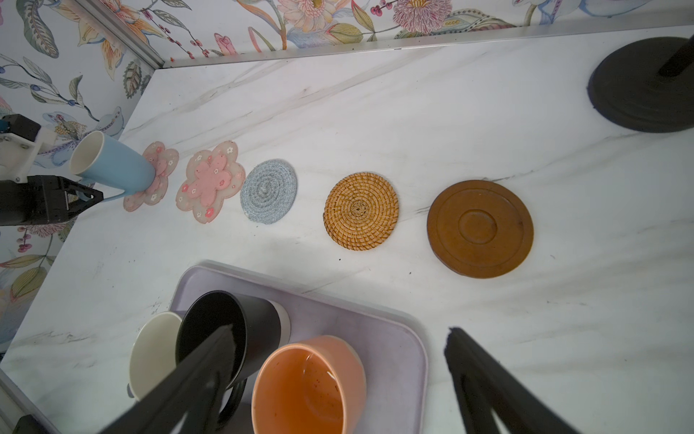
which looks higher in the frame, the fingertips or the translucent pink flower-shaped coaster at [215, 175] The translucent pink flower-shaped coaster at [215, 175].
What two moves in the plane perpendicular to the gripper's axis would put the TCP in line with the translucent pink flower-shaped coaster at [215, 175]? Left 23.6 cm, down 6.6 cm.
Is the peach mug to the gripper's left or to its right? Left.
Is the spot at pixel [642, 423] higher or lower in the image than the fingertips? Lower.
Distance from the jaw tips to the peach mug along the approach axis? Around 10.0 cm.
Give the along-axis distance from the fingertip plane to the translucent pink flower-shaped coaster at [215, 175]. Around 37.1 cm.
